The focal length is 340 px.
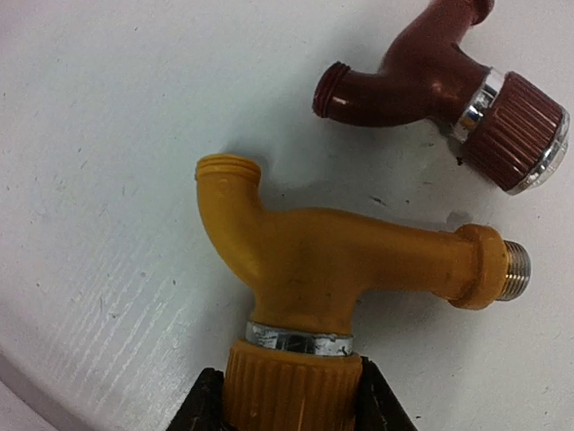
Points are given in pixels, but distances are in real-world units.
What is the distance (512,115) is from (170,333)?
0.13 m

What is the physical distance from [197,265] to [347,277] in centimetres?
5.3

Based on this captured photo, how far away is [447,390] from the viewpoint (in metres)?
0.10

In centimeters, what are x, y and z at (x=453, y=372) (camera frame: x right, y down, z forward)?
(6.3, 5.9, 10.6)

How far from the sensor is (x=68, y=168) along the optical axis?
0.375 ft

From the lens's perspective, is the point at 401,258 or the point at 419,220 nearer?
the point at 401,258

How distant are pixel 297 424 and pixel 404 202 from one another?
0.267 feet

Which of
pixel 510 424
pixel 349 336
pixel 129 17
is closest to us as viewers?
pixel 349 336

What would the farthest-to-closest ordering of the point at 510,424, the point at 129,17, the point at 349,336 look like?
the point at 129,17, the point at 510,424, the point at 349,336

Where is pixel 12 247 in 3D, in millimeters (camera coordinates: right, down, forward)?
(-117, 14, 109)

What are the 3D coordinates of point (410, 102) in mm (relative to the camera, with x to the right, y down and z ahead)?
(40, -36, 99)

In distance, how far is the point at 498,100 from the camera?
8.6 cm

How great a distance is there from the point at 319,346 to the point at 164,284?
2.37 inches

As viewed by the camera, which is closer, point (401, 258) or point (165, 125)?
point (401, 258)

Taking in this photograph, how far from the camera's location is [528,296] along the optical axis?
0.364ft

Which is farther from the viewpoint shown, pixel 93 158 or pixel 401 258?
pixel 93 158

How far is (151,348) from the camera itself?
106mm

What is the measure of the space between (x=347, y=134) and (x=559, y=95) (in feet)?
0.41

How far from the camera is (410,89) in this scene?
9.8 cm

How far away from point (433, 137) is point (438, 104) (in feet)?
0.08

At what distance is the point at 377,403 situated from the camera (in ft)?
0.22

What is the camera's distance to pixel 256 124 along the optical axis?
11.8 cm

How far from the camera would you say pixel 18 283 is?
108 mm
